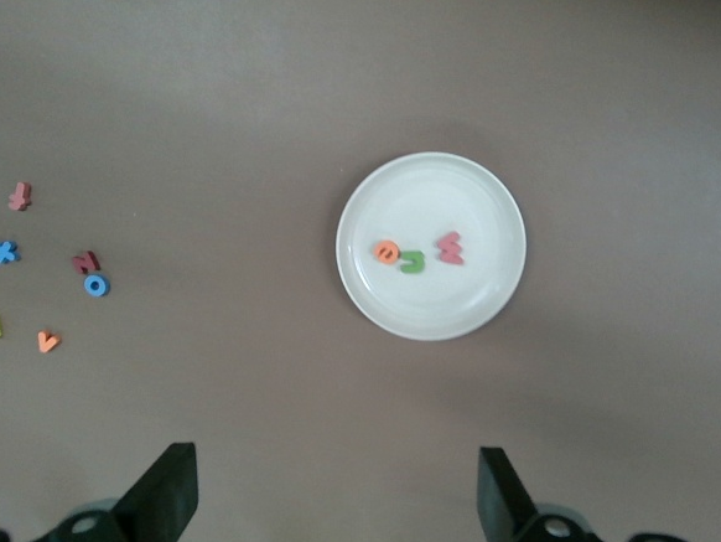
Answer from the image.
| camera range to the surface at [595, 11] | 464 millimetres |
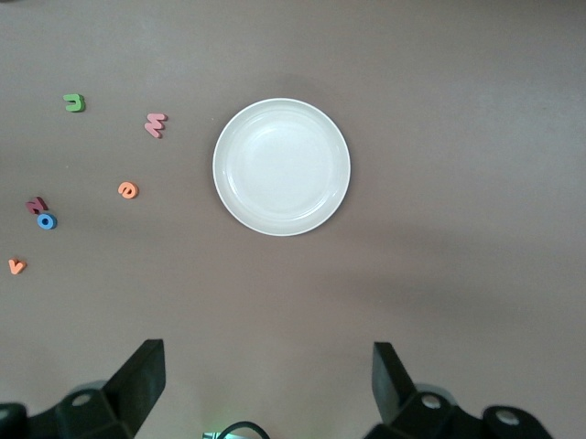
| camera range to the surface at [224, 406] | 642 millimetres |
